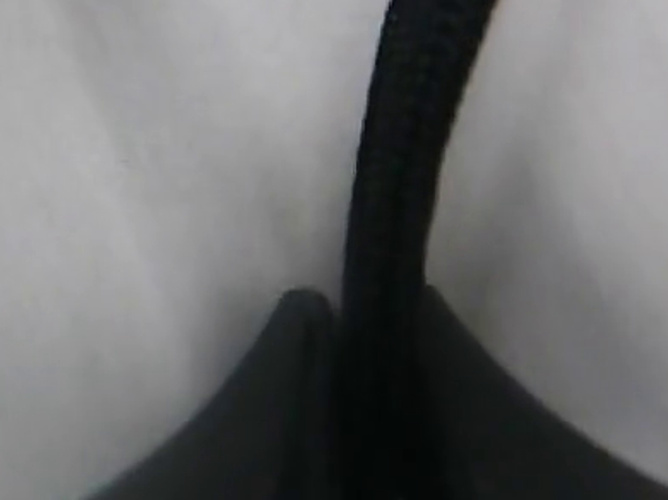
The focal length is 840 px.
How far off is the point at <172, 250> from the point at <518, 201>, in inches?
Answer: around 2.0 in
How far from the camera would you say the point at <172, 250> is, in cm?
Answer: around 12.6 cm
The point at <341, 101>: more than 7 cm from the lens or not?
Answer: yes
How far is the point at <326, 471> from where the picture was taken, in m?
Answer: around 0.099 m
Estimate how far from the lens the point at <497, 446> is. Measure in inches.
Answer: around 3.0 in
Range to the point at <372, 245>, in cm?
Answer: around 10.2 cm
